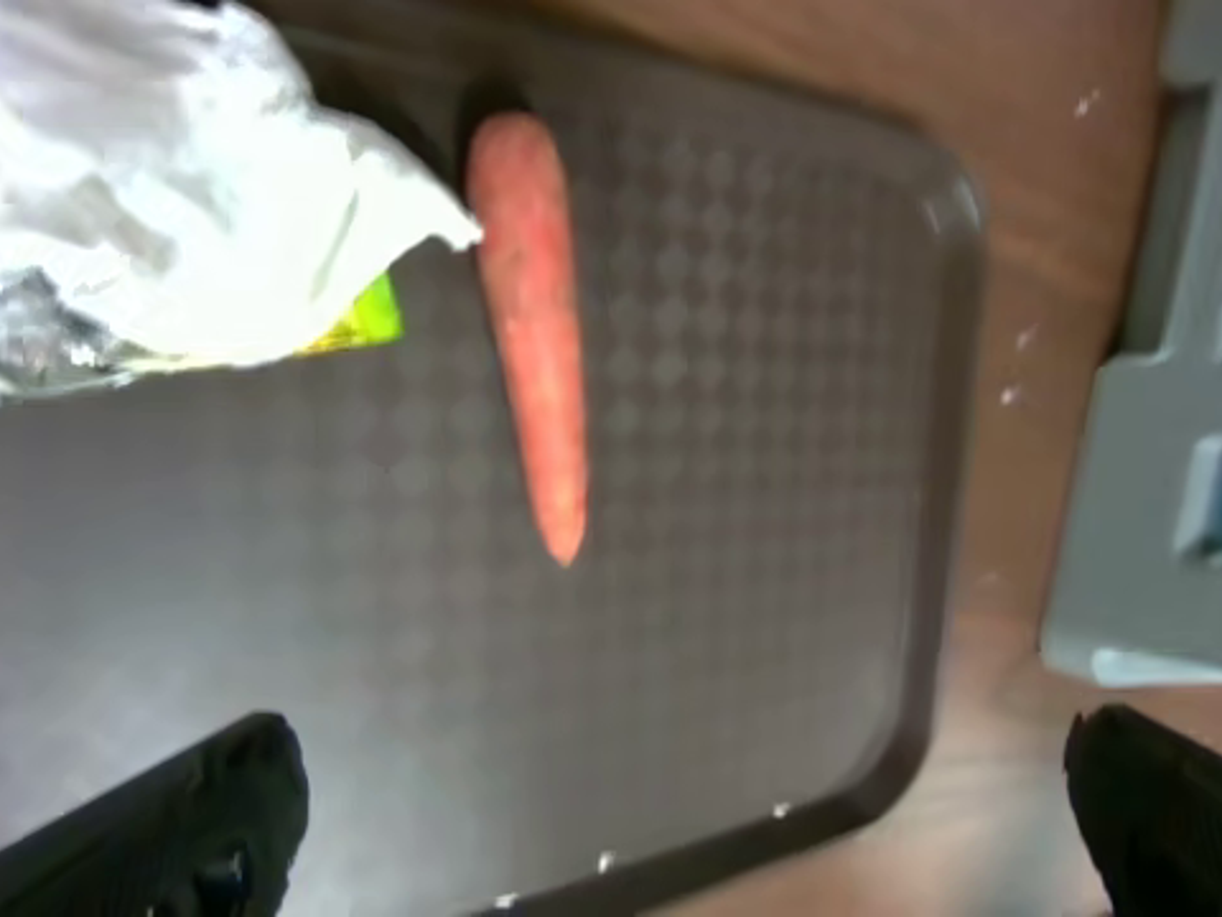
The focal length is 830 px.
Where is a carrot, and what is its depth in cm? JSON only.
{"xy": [512, 174], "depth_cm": 22.1}
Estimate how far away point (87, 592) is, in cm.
20.7
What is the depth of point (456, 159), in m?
0.24
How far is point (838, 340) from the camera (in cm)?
33.3
